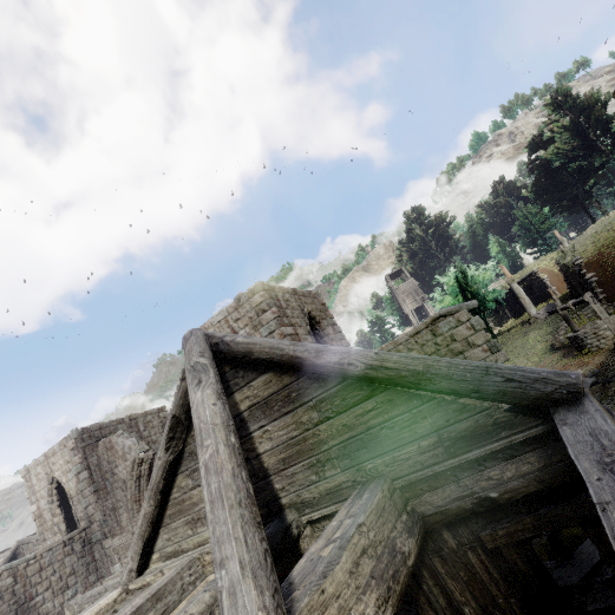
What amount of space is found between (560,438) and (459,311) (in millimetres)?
8977

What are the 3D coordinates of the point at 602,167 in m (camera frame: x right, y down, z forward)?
(27.43, -13.04, 36.41)

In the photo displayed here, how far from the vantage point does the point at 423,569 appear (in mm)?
5033

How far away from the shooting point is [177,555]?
690cm

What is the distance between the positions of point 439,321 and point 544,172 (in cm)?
3573

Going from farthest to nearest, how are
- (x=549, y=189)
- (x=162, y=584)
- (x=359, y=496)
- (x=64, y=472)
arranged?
(x=549, y=189), (x=64, y=472), (x=162, y=584), (x=359, y=496)

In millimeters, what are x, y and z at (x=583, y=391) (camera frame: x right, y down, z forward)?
(2780, 854, 3906)

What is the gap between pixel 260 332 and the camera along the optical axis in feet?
48.6

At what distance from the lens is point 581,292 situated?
25025 mm

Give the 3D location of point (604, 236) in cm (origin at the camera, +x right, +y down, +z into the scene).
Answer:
(1413, -334, 1857)

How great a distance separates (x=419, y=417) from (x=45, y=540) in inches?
966

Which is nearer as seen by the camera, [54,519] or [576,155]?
[54,519]

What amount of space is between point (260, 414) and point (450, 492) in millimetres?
2862

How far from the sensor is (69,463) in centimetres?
1908

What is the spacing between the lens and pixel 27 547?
24478 mm

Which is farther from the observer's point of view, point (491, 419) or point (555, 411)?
point (491, 419)

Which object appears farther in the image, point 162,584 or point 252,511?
point 162,584

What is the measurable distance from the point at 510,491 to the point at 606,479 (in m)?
2.09

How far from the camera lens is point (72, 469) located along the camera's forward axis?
18.8 metres

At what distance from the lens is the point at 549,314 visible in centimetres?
2556

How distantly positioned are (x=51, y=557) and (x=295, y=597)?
19.8 metres

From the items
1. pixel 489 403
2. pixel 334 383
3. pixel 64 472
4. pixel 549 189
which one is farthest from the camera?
pixel 549 189

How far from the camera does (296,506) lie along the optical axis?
5.65 metres
